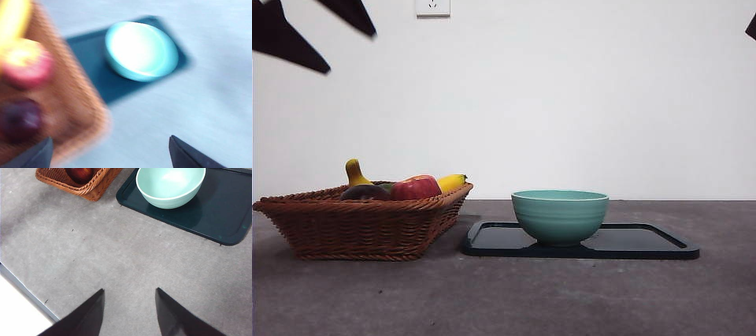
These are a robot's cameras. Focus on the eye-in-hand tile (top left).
Q1. camera to the plum located at <20, 119> distance pls
I need it in inches. Reply in plain English.
A1. The distance from the camera to the plum located at <20, 119> is 9.4 inches.

Q2. how far sideways is the plum located at <20, 119> from the tool tip
I need it in inches. Reply in plain English.
A2. For the fingers to line up with the plum located at <20, 119>, the hand should shift 4.2 inches left.

